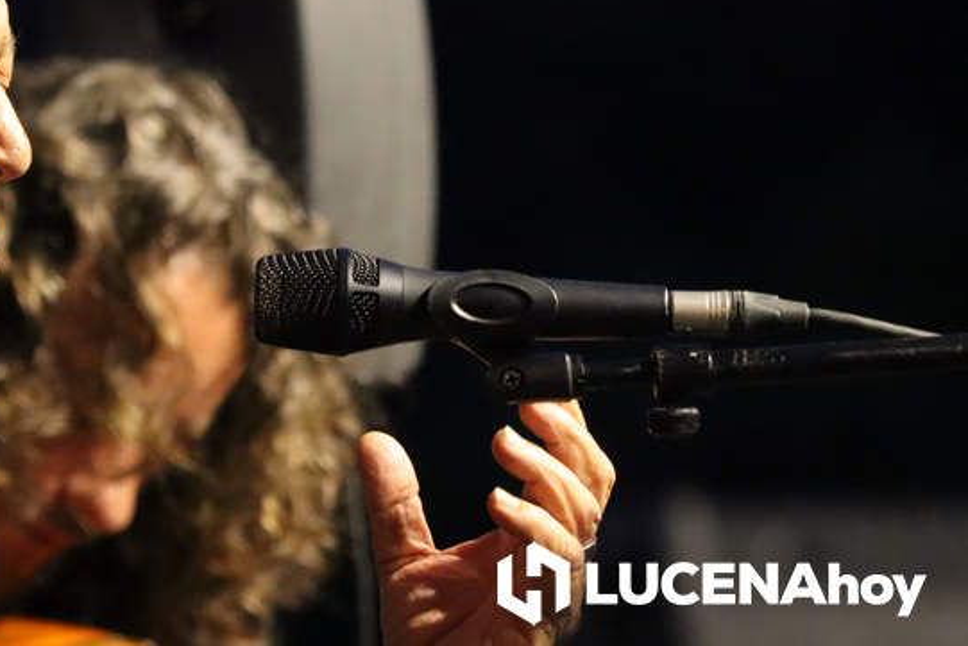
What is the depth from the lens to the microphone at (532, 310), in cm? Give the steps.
Edges: (253, 303), (804, 303)
Actual span across the view ≈ 24.5 cm
Apparent span = 804 − 253 = 551 px
Focal length ≈ 14780 px
Distance = focal length × actual span / apparent span = 14780 × 24.5 / 551 = 657.2 cm
